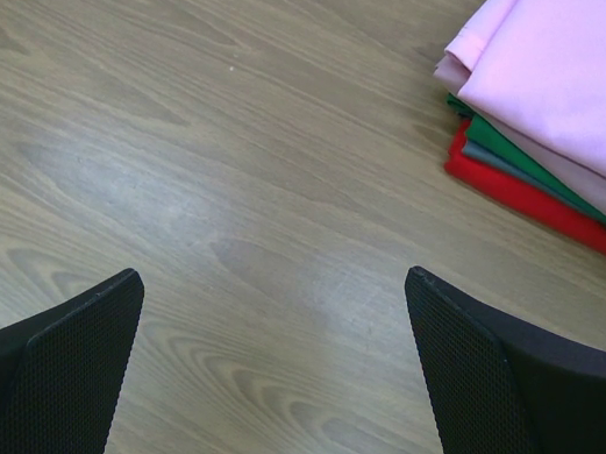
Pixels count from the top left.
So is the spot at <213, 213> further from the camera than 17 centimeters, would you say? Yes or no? yes
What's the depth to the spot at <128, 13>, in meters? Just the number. 0.339
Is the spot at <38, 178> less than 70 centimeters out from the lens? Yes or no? yes
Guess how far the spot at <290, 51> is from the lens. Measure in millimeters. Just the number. 339
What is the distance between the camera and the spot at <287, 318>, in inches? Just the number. 11.9
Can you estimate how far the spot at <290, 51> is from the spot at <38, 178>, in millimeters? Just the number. 202
